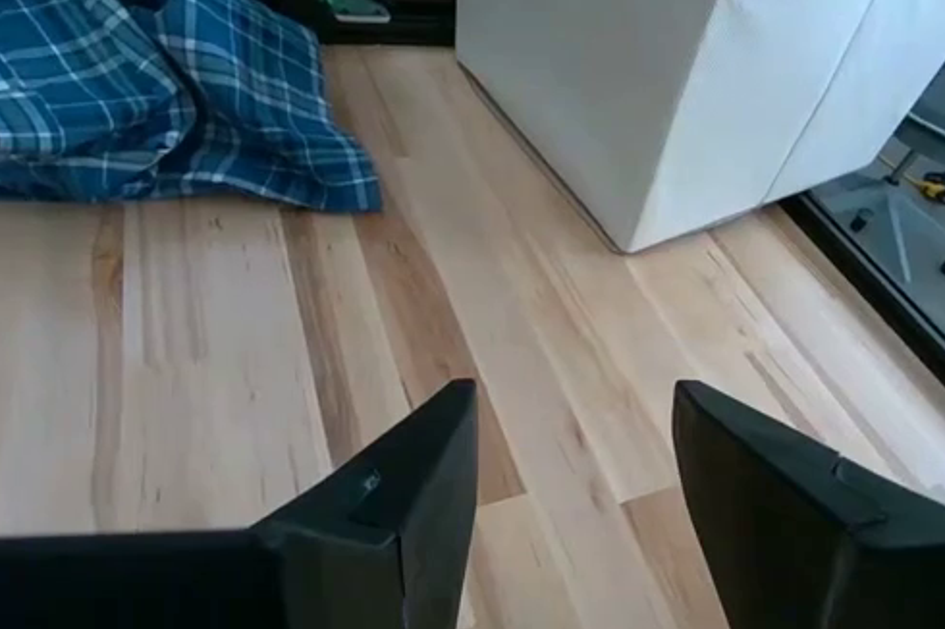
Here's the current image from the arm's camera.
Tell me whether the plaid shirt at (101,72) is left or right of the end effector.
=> left
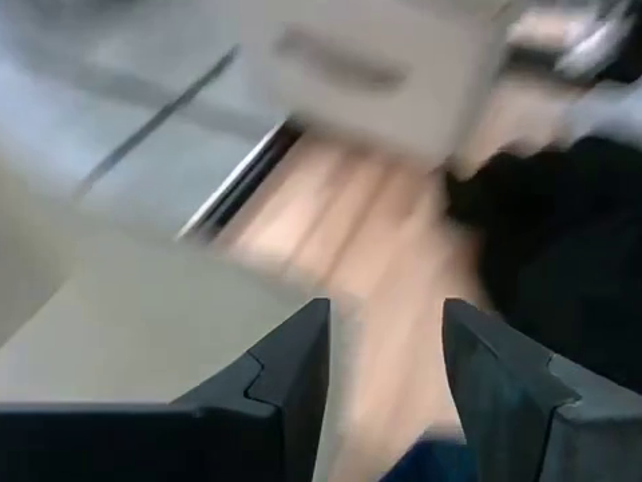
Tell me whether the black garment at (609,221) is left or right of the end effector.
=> right
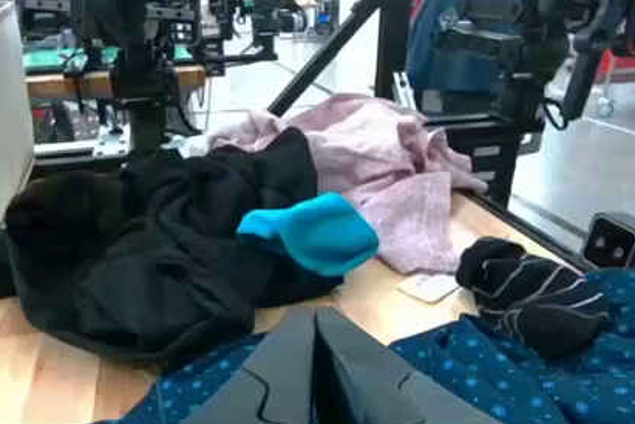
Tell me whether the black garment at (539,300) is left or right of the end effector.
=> right
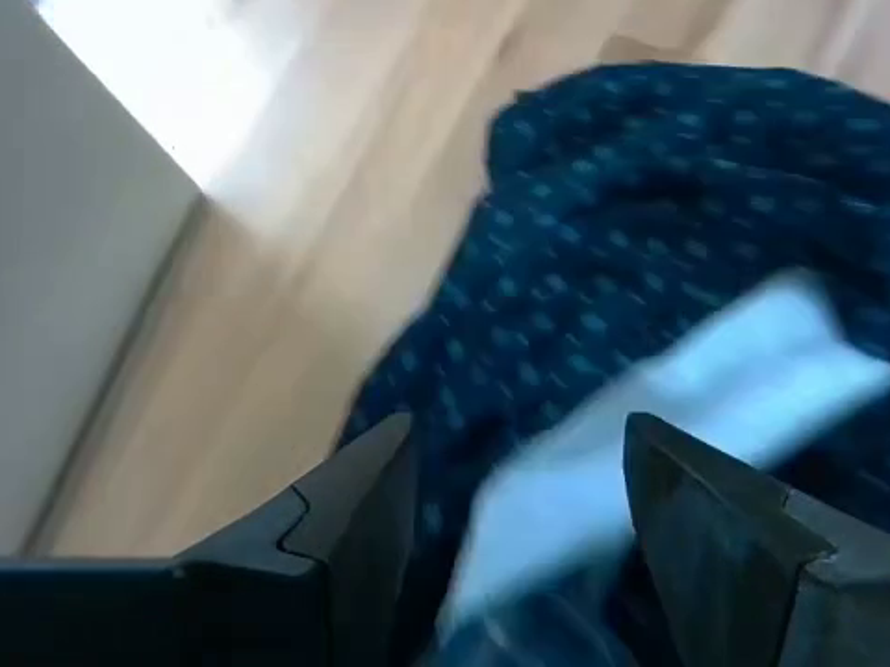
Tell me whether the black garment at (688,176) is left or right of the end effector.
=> right
